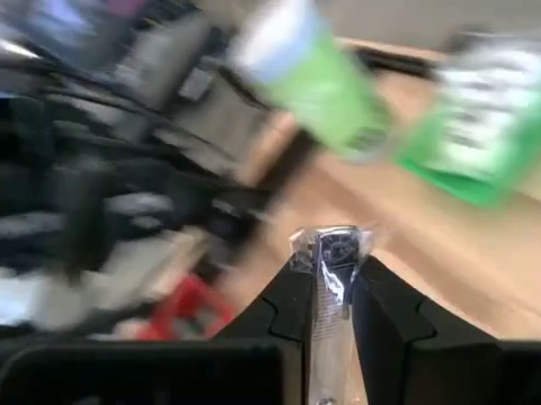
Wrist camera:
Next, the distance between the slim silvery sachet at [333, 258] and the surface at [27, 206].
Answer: 21.2 centimeters
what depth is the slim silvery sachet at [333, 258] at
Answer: 9.5 centimeters
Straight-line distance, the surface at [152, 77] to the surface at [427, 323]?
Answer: 107.0 centimeters
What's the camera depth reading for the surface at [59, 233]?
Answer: 21.3 centimeters
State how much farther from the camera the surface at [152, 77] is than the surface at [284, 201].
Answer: 40.5 centimeters
